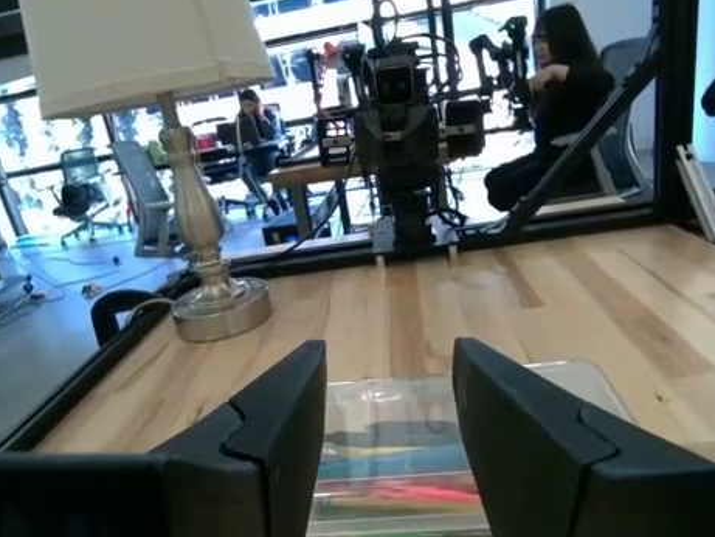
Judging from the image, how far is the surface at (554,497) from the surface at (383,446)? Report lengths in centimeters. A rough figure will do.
About 31 cm
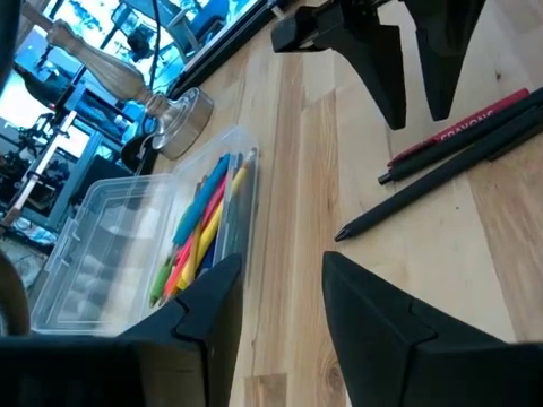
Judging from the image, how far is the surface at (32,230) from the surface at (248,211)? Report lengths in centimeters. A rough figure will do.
About 368 cm
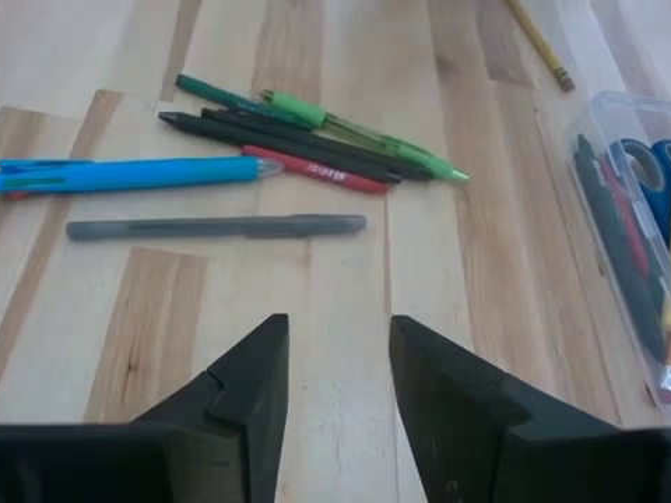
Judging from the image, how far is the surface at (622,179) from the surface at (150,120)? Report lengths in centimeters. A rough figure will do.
About 29 cm
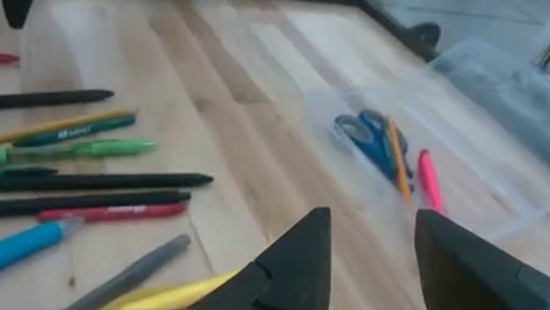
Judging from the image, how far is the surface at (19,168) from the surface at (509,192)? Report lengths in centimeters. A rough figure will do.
About 44 cm
